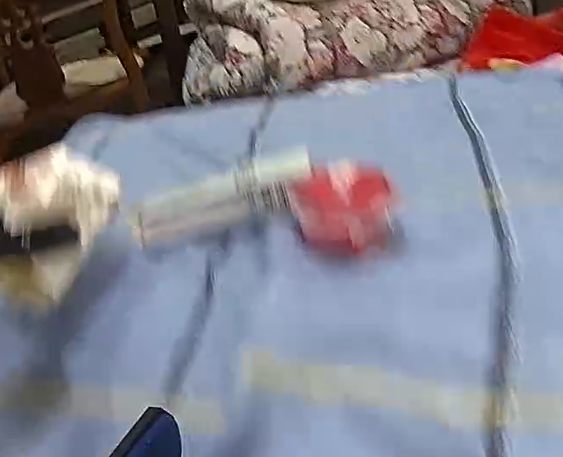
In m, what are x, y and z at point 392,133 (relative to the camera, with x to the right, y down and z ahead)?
(0.078, -0.068, 0.373)

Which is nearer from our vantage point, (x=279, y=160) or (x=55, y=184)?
(x=55, y=184)

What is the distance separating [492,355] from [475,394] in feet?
0.067

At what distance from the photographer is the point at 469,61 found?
3.185 ft

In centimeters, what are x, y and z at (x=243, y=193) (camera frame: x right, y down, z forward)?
(-2.1, -1.9, 29.6)

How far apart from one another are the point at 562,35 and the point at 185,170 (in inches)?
33.22

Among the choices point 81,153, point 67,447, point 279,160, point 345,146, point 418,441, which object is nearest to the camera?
point 418,441

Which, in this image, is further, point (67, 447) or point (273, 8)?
point (273, 8)

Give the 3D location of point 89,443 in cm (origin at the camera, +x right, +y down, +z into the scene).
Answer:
(-8.3, 8.5, 20.0)

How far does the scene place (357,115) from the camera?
0.415 meters

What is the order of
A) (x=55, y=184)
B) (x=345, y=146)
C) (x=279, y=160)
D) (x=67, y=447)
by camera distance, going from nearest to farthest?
(x=67, y=447)
(x=55, y=184)
(x=279, y=160)
(x=345, y=146)

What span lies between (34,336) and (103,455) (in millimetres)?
103

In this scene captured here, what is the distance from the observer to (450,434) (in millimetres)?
165

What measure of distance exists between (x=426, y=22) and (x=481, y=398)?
3.460 ft

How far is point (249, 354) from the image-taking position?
20.0 cm

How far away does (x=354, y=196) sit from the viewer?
10.22 inches

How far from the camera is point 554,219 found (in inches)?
9.91

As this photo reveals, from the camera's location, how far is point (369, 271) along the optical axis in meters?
0.241

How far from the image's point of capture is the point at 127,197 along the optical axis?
0.377 metres

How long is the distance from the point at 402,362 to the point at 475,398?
3.2cm

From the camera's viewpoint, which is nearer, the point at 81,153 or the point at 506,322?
the point at 506,322

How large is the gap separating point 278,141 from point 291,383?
0.241 metres

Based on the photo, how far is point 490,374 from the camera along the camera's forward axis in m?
0.181
